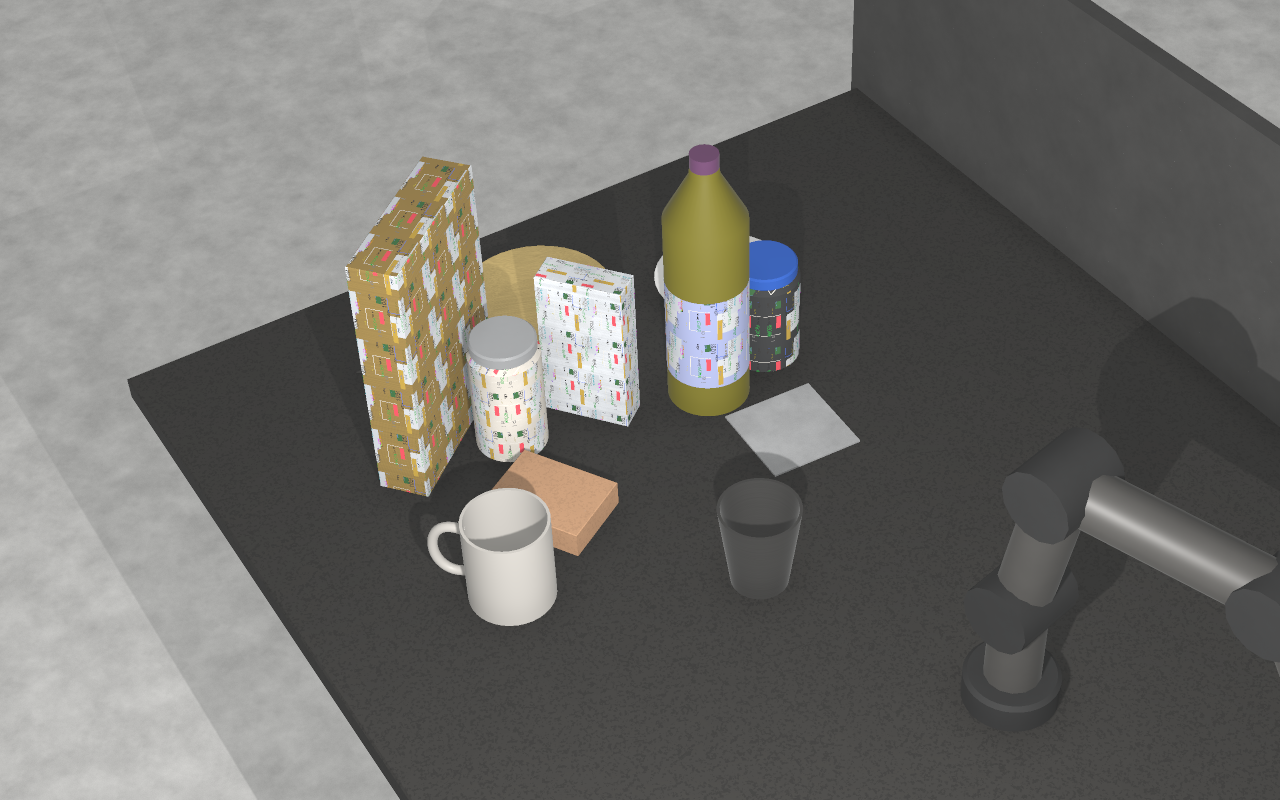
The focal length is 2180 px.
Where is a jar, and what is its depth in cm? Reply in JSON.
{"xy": [773, 305], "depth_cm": 228.4}
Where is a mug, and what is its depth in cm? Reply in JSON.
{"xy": [508, 574], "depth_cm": 205.1}
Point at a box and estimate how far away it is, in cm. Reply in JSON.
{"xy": [419, 322], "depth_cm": 211.3}
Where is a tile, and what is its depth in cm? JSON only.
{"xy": [792, 429], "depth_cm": 228.4}
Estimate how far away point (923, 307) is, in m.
2.42
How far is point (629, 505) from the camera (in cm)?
221.4
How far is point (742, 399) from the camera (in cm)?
231.5
